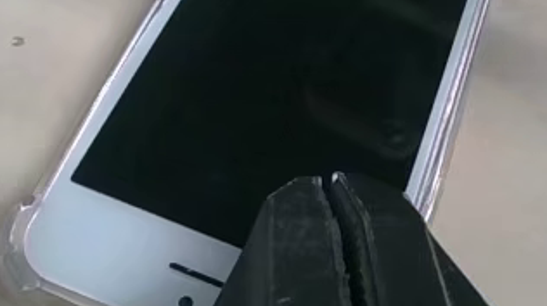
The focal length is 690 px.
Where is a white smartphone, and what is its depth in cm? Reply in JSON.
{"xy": [303, 47], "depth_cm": 12.6}
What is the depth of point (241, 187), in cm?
11.0
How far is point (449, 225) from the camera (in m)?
0.114
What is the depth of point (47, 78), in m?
0.121
